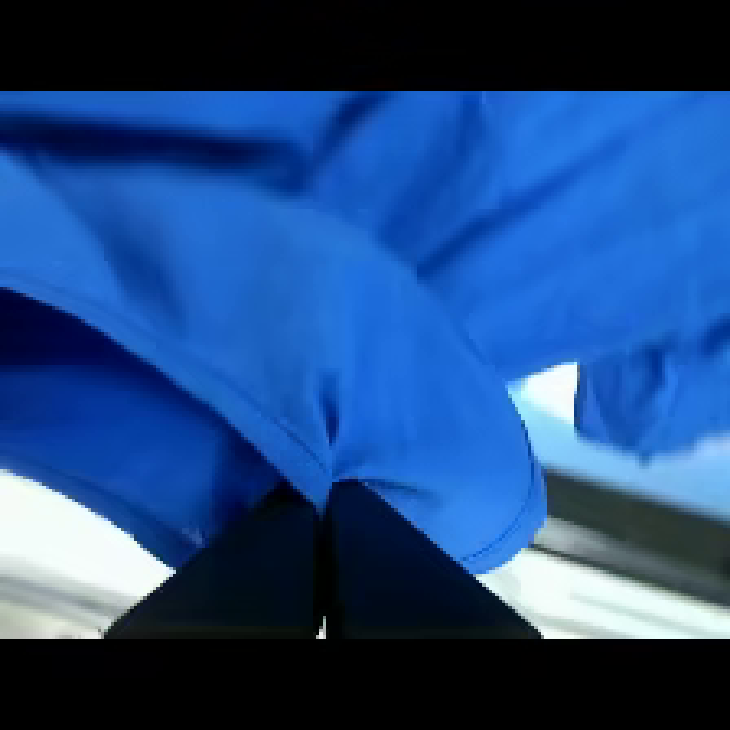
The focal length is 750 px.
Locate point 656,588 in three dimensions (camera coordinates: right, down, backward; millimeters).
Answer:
(203, 109, -446)

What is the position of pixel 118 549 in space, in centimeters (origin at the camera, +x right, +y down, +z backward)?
(-12.9, 9.4, -48.9)

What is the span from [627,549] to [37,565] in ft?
1.223

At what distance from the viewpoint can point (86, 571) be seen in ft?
1.620

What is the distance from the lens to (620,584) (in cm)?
44.8

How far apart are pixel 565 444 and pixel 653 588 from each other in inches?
4.09

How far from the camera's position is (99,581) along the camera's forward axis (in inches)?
19.52

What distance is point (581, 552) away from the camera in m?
0.447

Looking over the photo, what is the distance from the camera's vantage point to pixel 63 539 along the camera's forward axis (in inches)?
19.25

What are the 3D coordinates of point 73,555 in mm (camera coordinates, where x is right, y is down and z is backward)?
(-160, 99, -491)

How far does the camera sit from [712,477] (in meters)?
0.425

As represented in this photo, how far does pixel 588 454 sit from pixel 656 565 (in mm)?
81

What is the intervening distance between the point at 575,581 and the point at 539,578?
2.1cm

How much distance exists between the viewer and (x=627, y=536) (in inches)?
17.41

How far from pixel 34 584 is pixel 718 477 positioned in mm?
429

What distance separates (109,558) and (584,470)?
0.304 meters

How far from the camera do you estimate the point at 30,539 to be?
0.491 m

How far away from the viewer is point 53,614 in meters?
0.504
